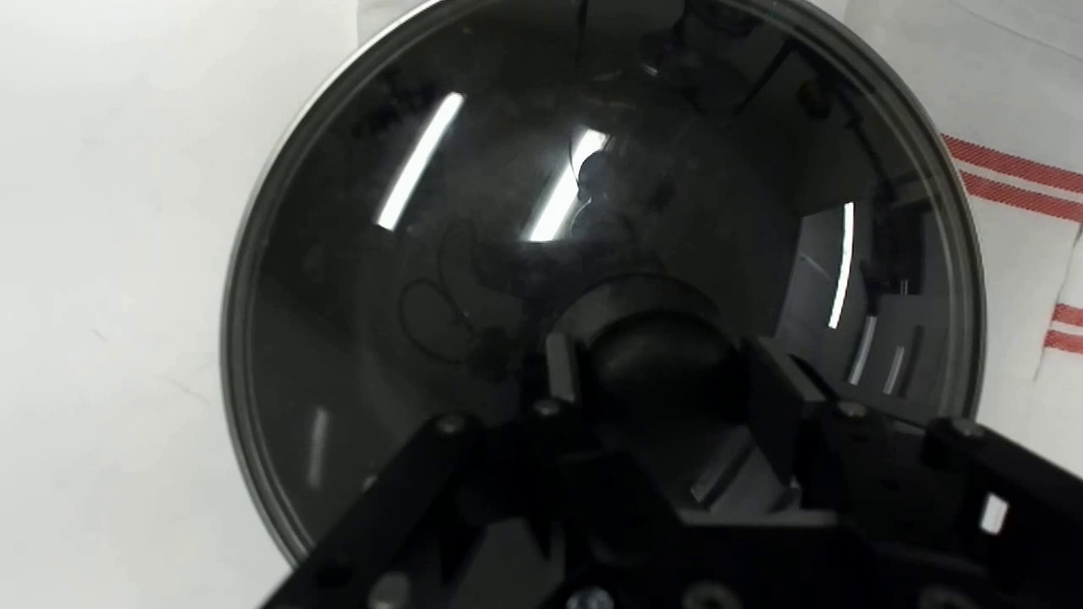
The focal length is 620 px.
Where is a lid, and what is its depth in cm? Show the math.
Location: (554, 157)
Opposite edges: (225, 310), (946, 155)
Span in the image = √((946 - 225)² + (310 - 155)²) = 737 px
True span ≈ 24.4 cm
Distance = focal length · true span / span in the image = 620 · 24.4 / 737 = 20.5 cm
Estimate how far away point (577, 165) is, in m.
0.222
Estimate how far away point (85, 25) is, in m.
0.287
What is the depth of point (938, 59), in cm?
30.9
